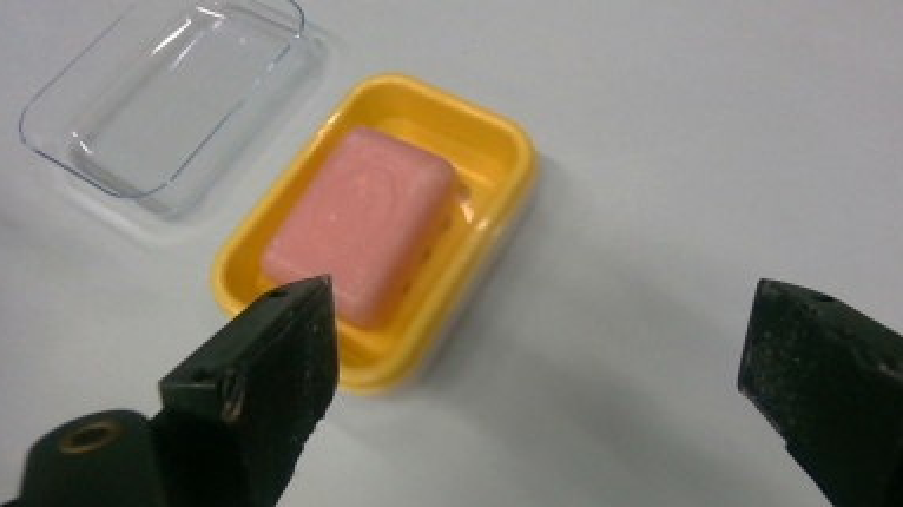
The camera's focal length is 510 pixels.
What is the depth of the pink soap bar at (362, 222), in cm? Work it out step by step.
Physical size ≈ 5.5 cm
Edges: (307, 187), (421, 260)
Size in the image = √((421 - 307)² + (260 - 187)²) = 135 px
Depth = focal length × physical size / size in the image = 510 × 5.5 / 135 = 20.8 cm
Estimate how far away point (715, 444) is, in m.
0.203
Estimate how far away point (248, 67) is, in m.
0.284
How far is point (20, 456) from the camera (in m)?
0.216
